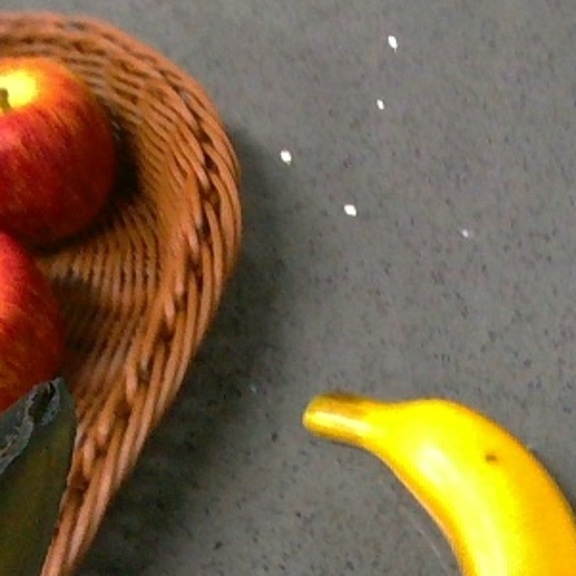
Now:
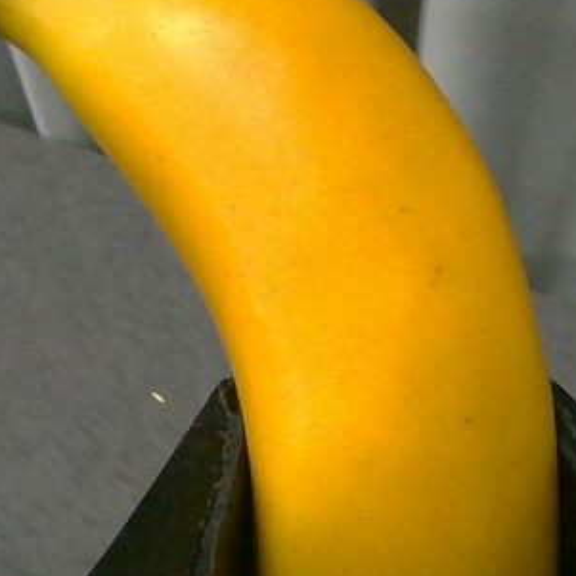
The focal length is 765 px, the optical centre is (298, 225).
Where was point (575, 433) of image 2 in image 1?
on the gripper
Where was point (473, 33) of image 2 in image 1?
out of view
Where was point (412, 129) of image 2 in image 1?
moved
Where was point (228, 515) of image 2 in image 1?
on the gripper
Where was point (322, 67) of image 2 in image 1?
moved
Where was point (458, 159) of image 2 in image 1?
moved
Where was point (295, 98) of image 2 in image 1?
moved
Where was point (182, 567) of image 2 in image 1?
on the gripper
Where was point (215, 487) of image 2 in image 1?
on the gripper
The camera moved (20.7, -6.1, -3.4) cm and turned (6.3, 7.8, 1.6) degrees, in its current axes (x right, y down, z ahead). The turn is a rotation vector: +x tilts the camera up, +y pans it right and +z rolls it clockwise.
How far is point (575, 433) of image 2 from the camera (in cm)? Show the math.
In image 1: it moves with the camera, so can't triangulate
Depth ≈ 8.4 cm
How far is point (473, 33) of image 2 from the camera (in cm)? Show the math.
In image 1: out of view, so can't triangulate
Depth ≈ 33.1 cm
